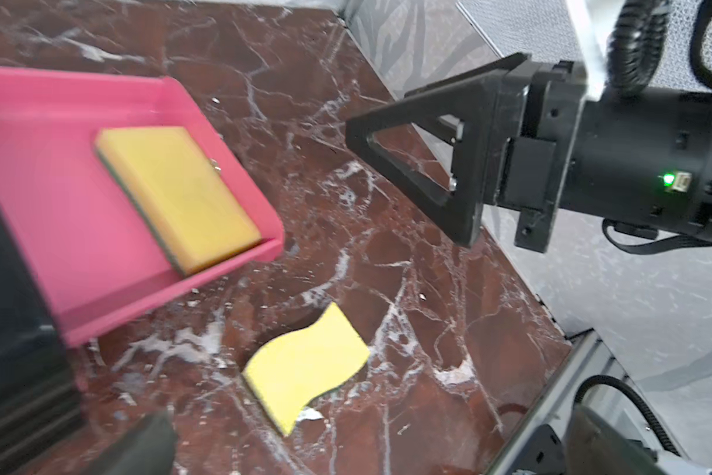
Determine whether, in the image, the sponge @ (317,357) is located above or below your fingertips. Above.
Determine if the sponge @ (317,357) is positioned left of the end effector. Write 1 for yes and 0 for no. 1
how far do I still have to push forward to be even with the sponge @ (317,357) Approx. 21.4 centimetres.
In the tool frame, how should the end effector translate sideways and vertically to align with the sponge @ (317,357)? Left: 4.7 centimetres, down: 20.1 centimetres.
